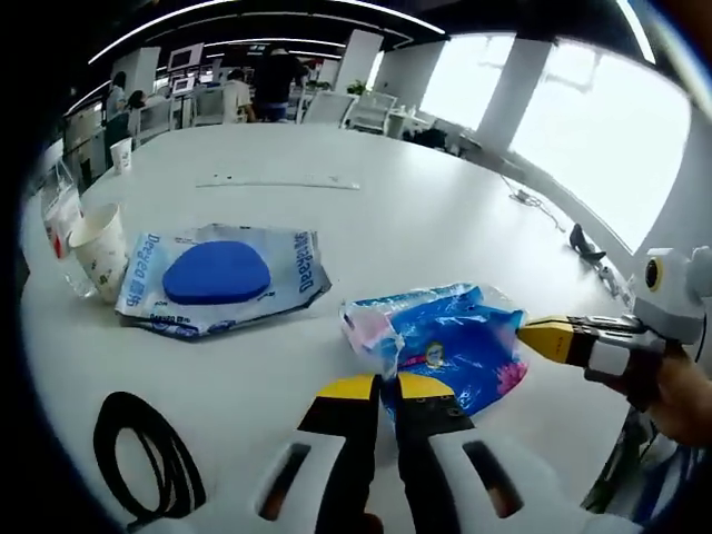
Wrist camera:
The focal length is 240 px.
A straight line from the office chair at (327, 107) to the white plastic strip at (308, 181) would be 173.9 centimeters long.
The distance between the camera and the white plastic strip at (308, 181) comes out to 37.7 centimeters.
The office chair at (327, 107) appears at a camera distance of 157.4 centimeters.
